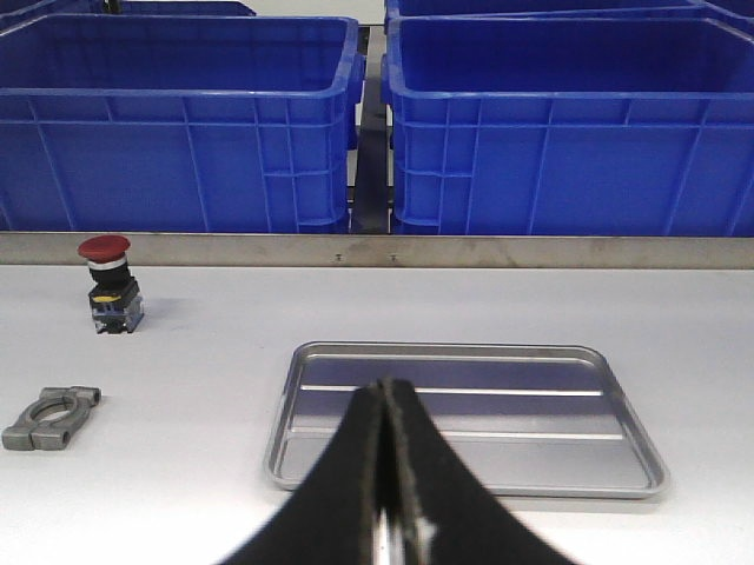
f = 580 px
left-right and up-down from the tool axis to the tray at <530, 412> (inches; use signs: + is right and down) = [4.0, 6.3]
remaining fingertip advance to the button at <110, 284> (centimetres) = 34.2
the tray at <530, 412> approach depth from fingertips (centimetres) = 24.1
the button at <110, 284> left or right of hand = left
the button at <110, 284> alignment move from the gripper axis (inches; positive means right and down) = [-8.7, 4.2]
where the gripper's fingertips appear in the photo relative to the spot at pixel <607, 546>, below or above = above
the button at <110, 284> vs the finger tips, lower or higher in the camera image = higher
